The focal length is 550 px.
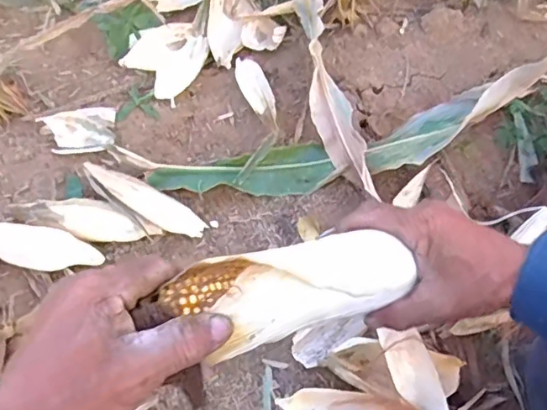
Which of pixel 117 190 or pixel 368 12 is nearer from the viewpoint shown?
pixel 117 190

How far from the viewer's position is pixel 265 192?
94.3 cm

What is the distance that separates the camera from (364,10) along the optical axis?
1.117 meters

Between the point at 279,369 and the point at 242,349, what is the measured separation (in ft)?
1.679

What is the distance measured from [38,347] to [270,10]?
0.974m

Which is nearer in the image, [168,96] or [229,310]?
[229,310]

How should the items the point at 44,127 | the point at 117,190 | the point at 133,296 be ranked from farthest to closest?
1. the point at 44,127
2. the point at 117,190
3. the point at 133,296

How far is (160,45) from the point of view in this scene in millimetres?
1108

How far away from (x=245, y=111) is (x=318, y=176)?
0.189m

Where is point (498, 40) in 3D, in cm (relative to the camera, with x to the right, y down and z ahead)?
(43.5, -31.7, 106.8)

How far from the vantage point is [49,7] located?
3.982 feet

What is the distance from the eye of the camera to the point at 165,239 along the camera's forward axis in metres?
0.911

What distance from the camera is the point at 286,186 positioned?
3.104 feet

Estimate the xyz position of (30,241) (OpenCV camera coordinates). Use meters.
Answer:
(-0.374, 0.056, 0.858)

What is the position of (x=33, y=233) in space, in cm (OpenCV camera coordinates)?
(-37.1, 4.5, 86.0)

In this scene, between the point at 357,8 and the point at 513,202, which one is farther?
the point at 357,8

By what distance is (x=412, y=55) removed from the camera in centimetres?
105.8

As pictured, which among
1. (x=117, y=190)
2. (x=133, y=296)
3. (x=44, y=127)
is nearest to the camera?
(x=133, y=296)

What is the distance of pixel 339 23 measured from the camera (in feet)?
3.734

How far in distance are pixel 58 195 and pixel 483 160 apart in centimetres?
73.3

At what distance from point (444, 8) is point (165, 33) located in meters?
0.561

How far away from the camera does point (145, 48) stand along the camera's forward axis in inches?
43.27

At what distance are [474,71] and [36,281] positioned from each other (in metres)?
0.850
